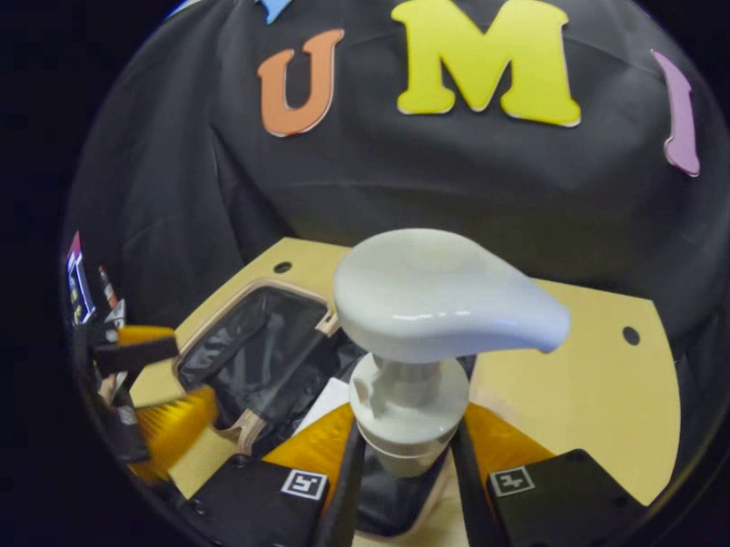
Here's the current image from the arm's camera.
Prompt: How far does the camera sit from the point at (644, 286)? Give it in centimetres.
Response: 47.6 centimeters

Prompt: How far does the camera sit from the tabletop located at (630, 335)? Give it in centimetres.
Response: 35.7 centimeters

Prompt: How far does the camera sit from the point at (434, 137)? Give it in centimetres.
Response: 52.6 centimeters

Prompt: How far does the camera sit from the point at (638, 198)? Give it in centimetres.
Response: 38.4 centimeters

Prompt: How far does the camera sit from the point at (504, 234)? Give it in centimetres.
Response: 59.2 centimeters

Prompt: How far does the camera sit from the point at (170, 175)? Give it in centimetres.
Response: 60.1 centimeters

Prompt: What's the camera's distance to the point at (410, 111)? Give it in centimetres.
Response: 49.2 centimeters

